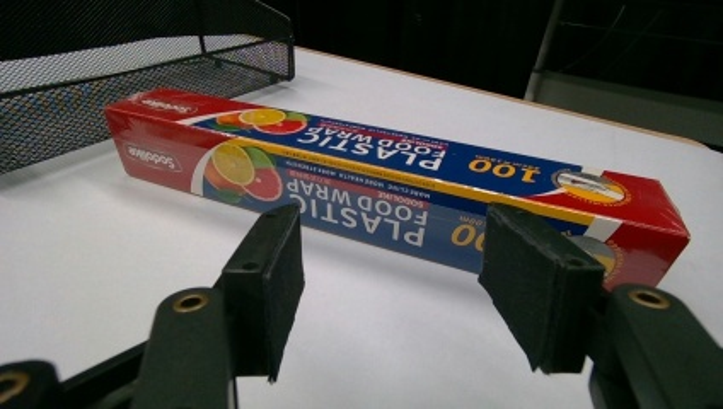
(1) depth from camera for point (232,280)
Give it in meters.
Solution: 0.069 meters
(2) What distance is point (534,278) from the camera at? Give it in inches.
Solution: 3.2 inches
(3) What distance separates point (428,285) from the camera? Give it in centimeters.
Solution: 21.1 centimeters
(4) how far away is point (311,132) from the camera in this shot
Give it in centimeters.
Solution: 22.9 centimeters
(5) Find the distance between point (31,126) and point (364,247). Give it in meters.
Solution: 0.250 meters
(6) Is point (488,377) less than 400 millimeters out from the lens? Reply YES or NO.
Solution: YES
